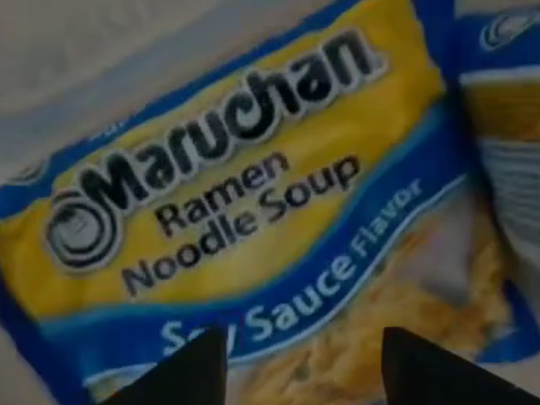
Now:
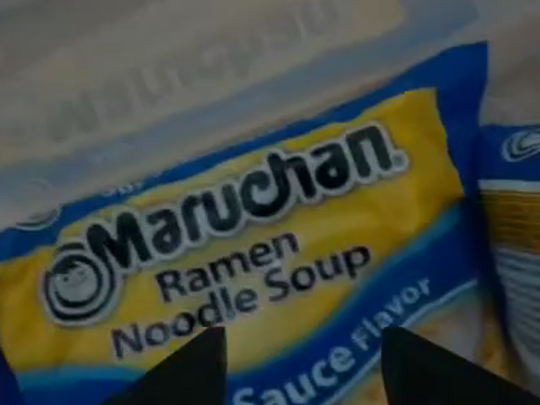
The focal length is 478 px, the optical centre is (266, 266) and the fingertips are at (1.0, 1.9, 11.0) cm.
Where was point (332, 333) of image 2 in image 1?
[332, 245]
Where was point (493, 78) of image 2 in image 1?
out of view
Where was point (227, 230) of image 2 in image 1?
[217, 157]
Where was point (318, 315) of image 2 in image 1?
[316, 230]
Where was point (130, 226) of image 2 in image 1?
[121, 167]
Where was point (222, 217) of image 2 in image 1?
[211, 145]
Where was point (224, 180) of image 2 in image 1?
[206, 107]
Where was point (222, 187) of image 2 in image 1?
[206, 115]
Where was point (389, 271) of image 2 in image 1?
[380, 178]
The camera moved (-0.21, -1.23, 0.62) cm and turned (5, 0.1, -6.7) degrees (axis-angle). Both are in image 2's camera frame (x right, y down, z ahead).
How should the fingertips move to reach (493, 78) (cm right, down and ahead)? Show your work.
In image 1: out of view, so can't triangulate
Depth ≈ 14.2 cm
Right of the camera = (x - centre x) * depth / focal length = (493 - 266) * 14.2 / 478 = 6.7 cm
Down from the camera = (y - centre y) * depth / focal length = (78 - 266) * 14.2 / 478 = -5.6 cm
Offset = (right, down, depth) - fingertips = (6.7, -5.6, 14.2) - (1.0, 1.9, 11.0) = (5.7, -7.5, 3.2) cm
Between the fingers? no
